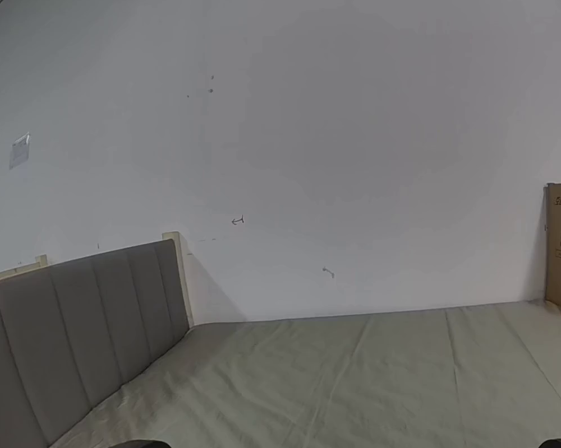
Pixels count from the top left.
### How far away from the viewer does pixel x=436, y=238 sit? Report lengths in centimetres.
That's 110.4 cm.

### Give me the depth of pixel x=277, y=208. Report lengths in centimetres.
The camera is 122.2 cm from pixel x=277, y=208.

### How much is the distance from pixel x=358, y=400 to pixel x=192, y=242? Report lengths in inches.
About 37.0 in apart.

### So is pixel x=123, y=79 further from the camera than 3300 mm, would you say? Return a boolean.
false

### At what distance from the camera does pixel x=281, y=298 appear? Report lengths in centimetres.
122.8 cm from the camera.

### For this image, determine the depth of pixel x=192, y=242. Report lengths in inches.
Around 51.0 in.

